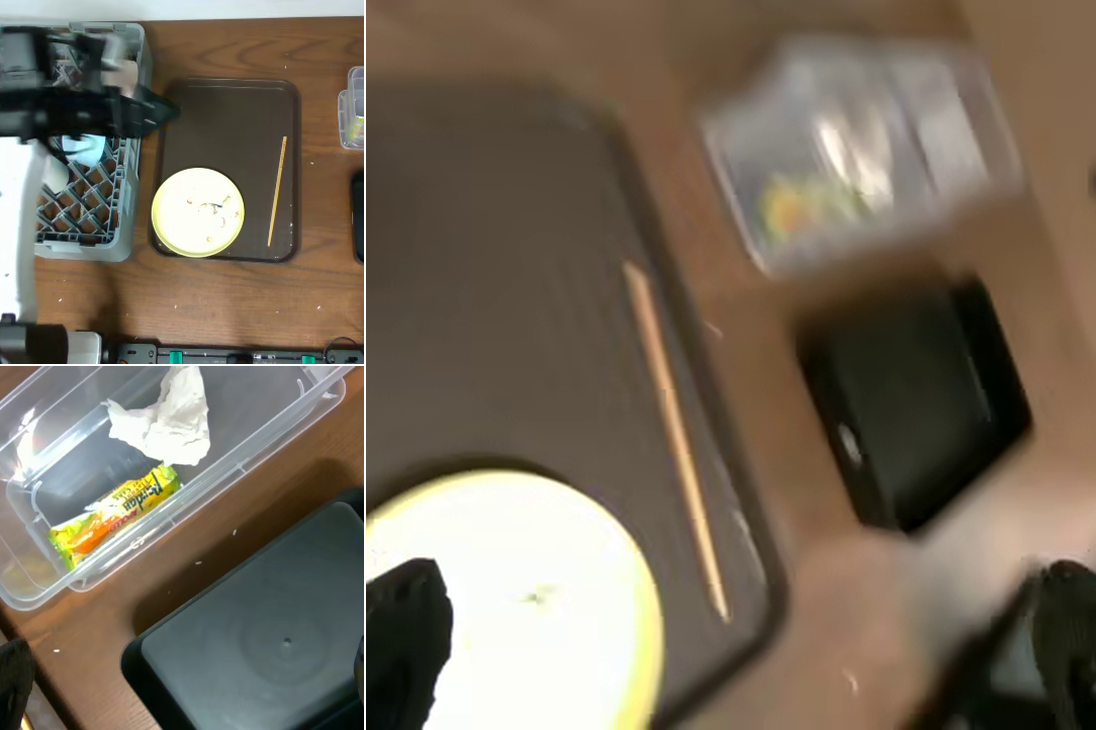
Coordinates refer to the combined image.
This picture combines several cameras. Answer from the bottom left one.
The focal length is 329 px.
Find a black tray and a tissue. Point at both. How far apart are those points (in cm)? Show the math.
Black tray: pixel (300, 619), depth ≈ 31.3 cm
Tissue: pixel (170, 416), depth ≈ 28.8 cm
Offset across the image ≈ 22.2 cm
Depth offset = 31.3 - 28.8 = 2.5 cm
Distance = √(offset across the image² + depth offset²) = √(22.2² + 2.5²) = 22.3 cm
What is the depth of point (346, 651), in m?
0.31
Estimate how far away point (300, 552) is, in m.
0.31
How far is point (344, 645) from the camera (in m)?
0.31
